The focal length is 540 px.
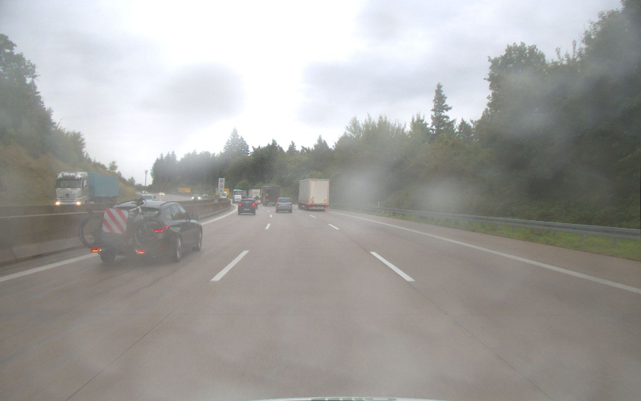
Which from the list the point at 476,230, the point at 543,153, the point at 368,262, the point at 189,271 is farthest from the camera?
the point at 543,153

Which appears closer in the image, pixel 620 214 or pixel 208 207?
pixel 208 207

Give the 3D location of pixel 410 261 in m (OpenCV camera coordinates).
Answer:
(2.12, 1.52, 13.48)

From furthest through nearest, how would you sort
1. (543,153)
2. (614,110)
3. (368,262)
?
(543,153) > (614,110) > (368,262)

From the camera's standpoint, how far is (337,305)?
25.5 ft

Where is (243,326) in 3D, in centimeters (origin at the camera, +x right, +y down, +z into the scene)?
(-99, 148, 648)

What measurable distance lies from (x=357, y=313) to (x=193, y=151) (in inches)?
201

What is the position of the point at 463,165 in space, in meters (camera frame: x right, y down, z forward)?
(12.35, -2.67, 48.26)

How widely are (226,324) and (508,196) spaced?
3225 cm

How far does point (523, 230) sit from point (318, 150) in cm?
4556

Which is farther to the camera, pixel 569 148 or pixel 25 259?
pixel 569 148

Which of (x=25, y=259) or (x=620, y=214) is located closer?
(x=25, y=259)

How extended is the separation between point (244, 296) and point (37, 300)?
3.00 meters

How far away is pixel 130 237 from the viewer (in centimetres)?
1024

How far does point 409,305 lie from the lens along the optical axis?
778 centimetres

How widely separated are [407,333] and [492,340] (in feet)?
3.04

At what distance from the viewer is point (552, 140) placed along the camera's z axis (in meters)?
30.5

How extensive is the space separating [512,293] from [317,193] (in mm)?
59006

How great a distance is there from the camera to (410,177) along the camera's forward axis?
67065 millimetres

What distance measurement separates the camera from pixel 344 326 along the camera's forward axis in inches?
257

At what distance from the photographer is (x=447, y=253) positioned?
1549 cm

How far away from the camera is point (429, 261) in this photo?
1351cm

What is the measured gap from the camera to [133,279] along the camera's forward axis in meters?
10.1
